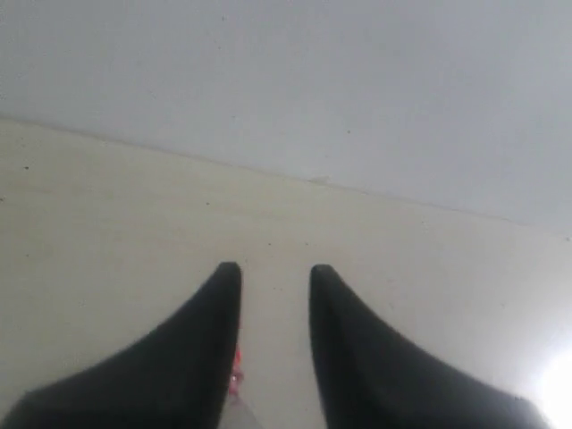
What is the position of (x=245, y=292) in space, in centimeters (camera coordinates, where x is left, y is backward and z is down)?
(2.4, -27.4, 6.1)

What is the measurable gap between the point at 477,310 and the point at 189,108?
326mm

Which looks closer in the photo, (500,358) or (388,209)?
(500,358)

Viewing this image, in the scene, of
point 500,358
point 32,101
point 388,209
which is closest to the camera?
point 32,101

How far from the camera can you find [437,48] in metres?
0.33

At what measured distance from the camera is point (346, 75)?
0.32m

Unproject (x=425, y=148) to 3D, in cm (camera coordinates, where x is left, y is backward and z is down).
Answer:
(-14.0, -43.6, -4.5)

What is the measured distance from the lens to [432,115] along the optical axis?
397 mm

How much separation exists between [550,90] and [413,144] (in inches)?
5.68

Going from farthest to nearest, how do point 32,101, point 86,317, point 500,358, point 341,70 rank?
1. point 500,358
2. point 341,70
3. point 32,101
4. point 86,317

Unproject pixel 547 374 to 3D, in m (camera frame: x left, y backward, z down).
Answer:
(-0.242, -0.408, 0.165)

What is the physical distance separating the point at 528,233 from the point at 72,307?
676 millimetres

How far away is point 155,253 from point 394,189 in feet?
0.98

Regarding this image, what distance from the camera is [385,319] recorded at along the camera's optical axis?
0.33 metres

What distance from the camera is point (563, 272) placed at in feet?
2.11

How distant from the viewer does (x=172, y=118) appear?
294mm

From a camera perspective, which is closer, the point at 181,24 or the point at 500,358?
the point at 181,24

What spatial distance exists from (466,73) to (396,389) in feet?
1.18

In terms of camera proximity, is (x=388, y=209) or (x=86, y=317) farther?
(x=388, y=209)

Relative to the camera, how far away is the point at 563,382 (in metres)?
0.41

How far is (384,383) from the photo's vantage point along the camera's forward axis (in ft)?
0.20

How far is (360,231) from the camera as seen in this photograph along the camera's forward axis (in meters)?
0.41

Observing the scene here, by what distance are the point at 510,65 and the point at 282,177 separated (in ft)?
0.71
